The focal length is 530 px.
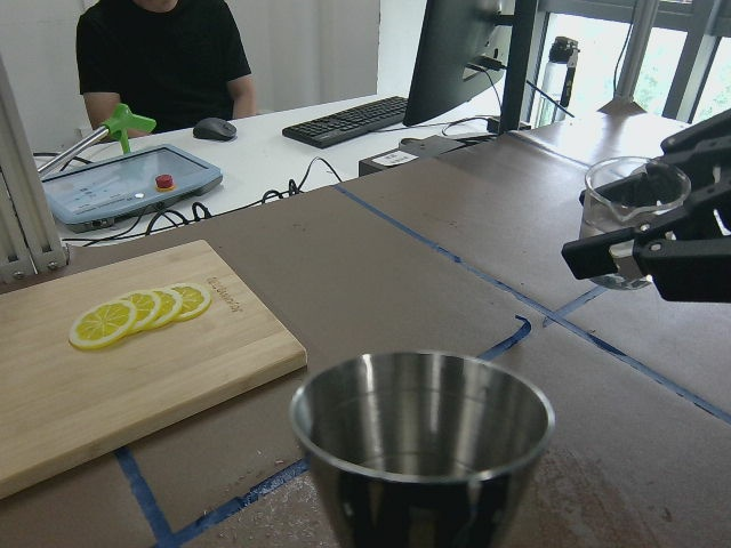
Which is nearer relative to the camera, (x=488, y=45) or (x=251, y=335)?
(x=251, y=335)

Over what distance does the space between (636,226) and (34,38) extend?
245.7 cm

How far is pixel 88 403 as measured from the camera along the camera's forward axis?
0.40 m

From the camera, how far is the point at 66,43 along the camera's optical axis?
2.12m

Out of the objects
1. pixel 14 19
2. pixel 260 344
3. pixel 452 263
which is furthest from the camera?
pixel 14 19

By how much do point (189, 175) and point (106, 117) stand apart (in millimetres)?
703

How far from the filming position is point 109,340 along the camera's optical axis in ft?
1.48

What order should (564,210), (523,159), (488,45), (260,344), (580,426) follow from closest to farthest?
(580,426)
(260,344)
(564,210)
(523,159)
(488,45)

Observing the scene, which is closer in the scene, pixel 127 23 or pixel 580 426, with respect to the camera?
pixel 580 426

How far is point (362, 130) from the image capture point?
4.288ft

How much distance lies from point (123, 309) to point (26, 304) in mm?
107

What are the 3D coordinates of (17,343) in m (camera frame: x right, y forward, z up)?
(-0.299, 0.455, -0.057)

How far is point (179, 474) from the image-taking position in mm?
370

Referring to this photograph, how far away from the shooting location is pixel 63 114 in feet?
7.32

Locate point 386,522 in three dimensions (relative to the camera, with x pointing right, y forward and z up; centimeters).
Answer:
(0.7, 17.6, -8.1)

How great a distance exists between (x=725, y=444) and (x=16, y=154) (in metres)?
0.66

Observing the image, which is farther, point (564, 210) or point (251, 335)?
point (564, 210)

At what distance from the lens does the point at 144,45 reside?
1512 mm

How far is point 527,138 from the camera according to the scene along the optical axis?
3.261 feet

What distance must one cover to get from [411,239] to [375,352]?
0.22 m

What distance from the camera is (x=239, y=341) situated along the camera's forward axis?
463 millimetres

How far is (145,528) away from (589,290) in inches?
18.64

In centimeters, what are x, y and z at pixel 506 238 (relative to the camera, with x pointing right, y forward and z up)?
(17.7, 67.1, 4.9)
